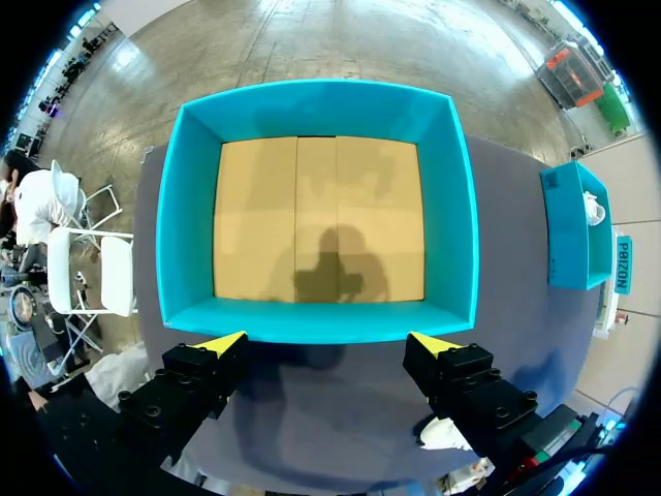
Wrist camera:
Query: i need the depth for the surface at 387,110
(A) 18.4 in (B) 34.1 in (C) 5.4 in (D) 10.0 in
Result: (D)
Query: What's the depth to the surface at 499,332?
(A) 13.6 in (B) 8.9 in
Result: (A)
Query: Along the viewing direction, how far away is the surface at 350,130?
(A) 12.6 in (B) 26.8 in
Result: (A)
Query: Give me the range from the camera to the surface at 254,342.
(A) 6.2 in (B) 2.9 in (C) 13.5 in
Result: (C)
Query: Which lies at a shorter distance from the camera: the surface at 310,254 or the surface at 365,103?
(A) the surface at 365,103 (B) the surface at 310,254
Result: (A)
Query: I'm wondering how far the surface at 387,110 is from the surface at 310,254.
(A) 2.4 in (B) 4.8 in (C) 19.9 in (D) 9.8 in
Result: (D)
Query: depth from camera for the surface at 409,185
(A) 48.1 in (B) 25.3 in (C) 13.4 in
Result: (C)
